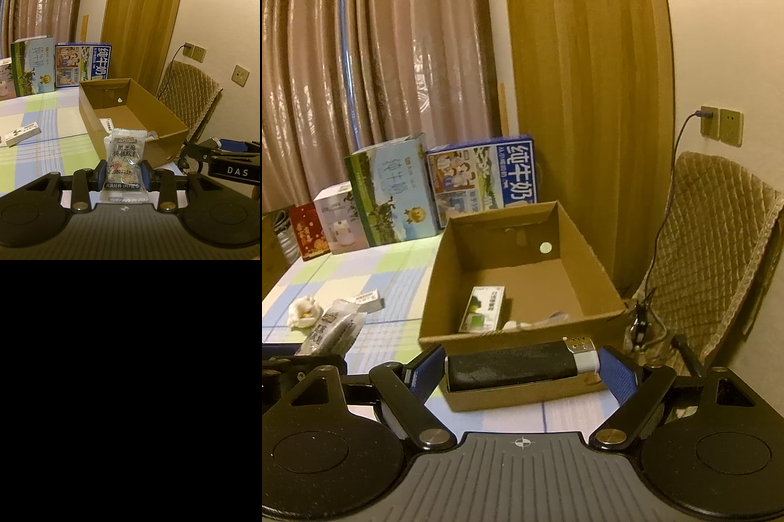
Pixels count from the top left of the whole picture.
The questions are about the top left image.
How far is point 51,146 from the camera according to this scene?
41.1 centimetres

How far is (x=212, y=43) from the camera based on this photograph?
25.62 inches

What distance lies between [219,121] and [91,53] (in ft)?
2.542

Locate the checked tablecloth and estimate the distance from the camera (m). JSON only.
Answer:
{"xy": [18, 166], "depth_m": 0.324}

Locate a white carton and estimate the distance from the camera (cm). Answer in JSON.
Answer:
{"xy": [23, 133], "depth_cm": 38.3}

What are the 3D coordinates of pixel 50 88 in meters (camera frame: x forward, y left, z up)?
(0.632, 0.382, 0.202)

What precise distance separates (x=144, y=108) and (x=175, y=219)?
0.505 meters

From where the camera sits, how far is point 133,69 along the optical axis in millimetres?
931

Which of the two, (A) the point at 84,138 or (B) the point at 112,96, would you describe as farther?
(B) the point at 112,96

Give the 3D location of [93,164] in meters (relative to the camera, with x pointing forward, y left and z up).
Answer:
(0.398, 0.100, -0.094)

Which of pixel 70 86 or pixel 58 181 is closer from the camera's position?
pixel 58 181

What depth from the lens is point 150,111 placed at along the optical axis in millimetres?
512

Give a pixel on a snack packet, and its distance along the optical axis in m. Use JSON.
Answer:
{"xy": [126, 160], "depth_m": 0.149}

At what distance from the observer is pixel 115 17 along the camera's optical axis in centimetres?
64.2

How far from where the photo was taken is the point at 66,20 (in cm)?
108.2

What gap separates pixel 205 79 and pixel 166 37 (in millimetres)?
424

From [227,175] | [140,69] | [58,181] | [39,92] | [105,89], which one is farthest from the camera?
[140,69]

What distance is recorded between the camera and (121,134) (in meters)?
0.167

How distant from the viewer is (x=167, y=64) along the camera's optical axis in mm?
920

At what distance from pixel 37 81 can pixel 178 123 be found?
0.621 m

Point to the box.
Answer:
[176,128]
